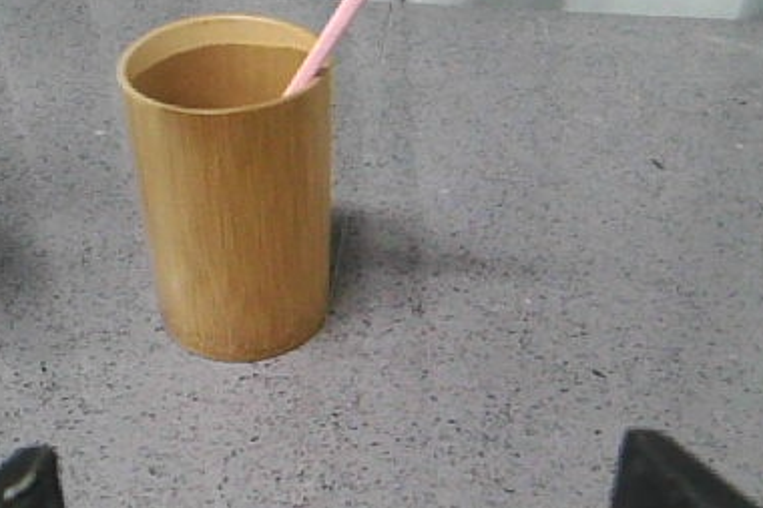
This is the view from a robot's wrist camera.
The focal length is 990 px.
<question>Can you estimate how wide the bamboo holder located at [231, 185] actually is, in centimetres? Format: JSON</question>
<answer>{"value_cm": 7.6}</answer>
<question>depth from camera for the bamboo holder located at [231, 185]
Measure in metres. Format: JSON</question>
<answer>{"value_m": 0.369}</answer>
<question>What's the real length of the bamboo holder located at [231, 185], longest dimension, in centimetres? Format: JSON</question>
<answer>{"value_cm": 14.5}</answer>
